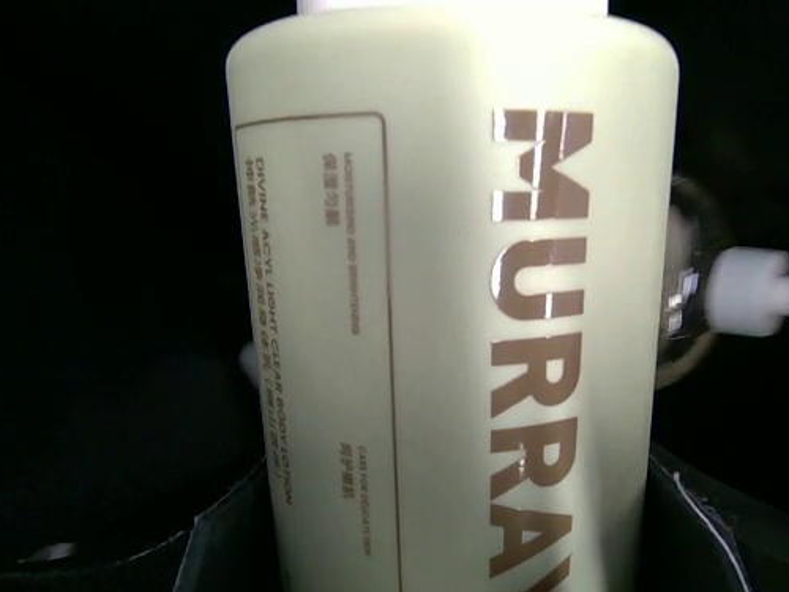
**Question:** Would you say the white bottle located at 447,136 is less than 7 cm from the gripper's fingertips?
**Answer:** No

